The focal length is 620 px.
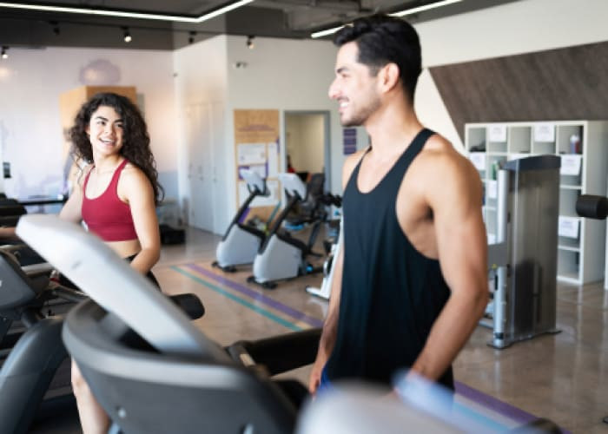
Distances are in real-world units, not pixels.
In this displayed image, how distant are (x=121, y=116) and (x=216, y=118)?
7.50 meters

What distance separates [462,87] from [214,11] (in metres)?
3.21

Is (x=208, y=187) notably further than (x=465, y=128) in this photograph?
Yes

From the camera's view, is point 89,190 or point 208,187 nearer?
point 89,190

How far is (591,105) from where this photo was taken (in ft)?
22.0

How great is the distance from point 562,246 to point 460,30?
2.97m

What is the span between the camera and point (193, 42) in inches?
412

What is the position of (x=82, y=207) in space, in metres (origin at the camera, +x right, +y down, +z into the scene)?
(-1.00, -0.04, 2.81)

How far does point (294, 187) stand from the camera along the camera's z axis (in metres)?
6.94

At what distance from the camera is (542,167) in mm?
4816

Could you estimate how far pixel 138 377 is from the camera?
0.77 metres

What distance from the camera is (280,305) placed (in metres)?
6.07

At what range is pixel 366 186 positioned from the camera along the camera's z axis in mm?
1614

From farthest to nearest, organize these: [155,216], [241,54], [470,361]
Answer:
[241,54], [470,361], [155,216]

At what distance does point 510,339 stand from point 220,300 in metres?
2.85

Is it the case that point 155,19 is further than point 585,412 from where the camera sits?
Yes

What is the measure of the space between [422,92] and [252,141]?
2962mm

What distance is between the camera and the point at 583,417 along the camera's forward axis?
3.51 meters

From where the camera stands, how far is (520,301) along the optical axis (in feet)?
16.0

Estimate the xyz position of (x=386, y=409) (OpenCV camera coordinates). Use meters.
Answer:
(0.08, 0.19, 0.60)

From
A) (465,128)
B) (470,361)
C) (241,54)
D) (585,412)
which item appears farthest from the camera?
(241,54)

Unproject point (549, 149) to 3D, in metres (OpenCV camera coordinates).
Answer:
(2.85, -0.78, 7.24)

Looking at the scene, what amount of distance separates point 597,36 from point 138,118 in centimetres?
520
